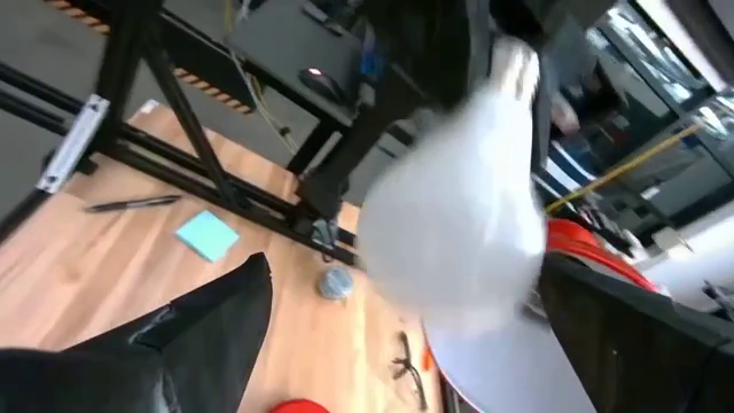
Query: Depth estimate for the surface at (246,202), please.
(A) 141.2 centimetres
(B) 279.5 centimetres
(C) 71.3 centimetres
Result: (C) 71.3 centimetres
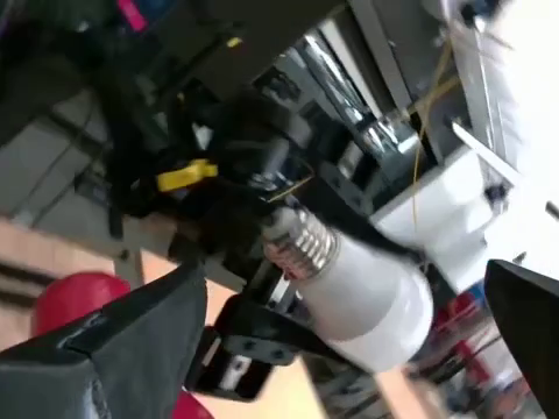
Query: Depth estimate for the surface at (144,292), please.
(A) 4.5 centimetres
(B) 16.2 centimetres
(C) 8.5 centimetres
(D) 2.4 centimetres
Result: (C) 8.5 centimetres
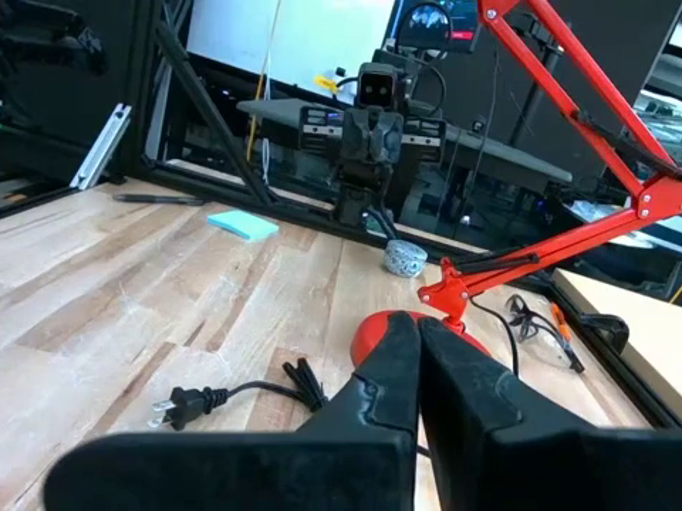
Query: Depth estimate for the surface at (257,339), please.
(A) 165.5 centimetres
(B) 327.3 centimetres
(C) 42.3 centimetres
(D) 83.7 centimetres
Result: (C) 42.3 centimetres
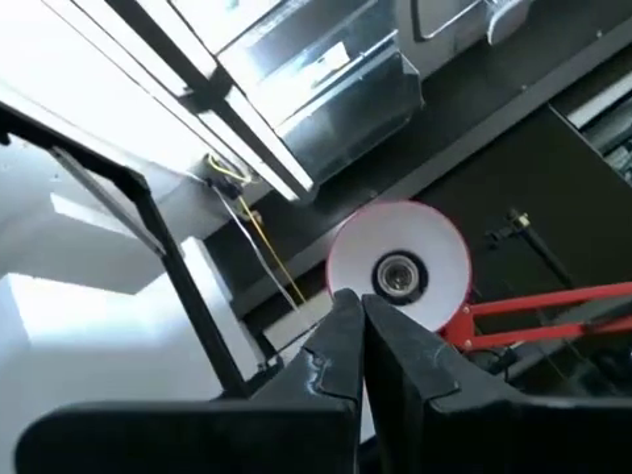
Query: Depth estimate for the surface at (549,65), please.
(A) 602.0 centimetres
(B) 370.4 centimetres
Result: (B) 370.4 centimetres
